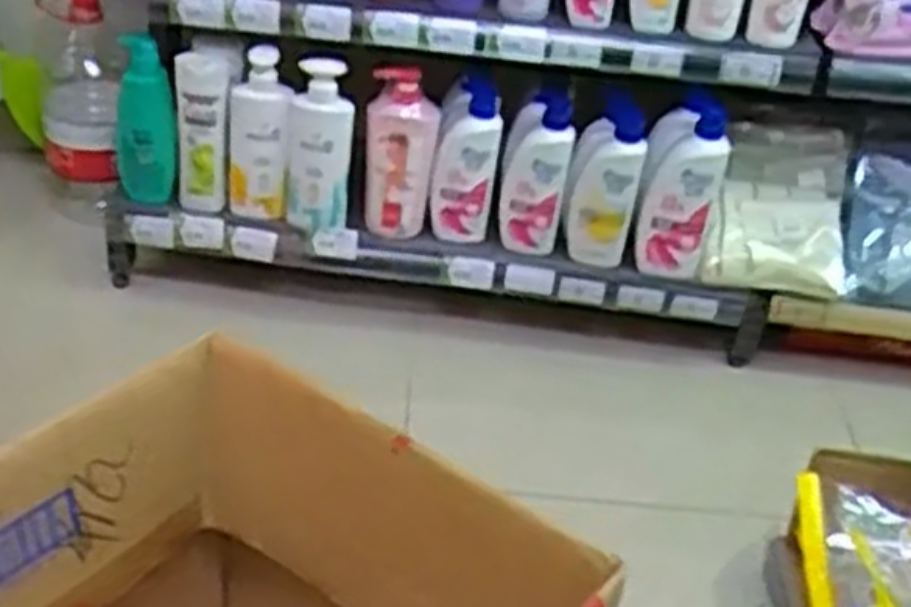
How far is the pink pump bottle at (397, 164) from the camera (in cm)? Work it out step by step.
Edge pixels: (404, 66), (400, 240)
Real size ≈ 22.9 cm
Size in pixels = √((404 − 400)² + (240 − 66)²) = 174 px
Focal length ≈ 1170 px
Depth = focal length × real size / size in pixels = 1170 × 22.9 / 174 = 154.0 cm
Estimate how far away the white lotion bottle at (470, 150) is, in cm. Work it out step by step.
Edge pixels: (479, 76), (454, 244)
Real size ≈ 22.5 cm
Size in pixels = √((479 − 454)² + (244 − 76)²) = 170 px
Depth = focal length × real size / size in pixels = 1170 × 22.5 / 170 = 154.9 cm
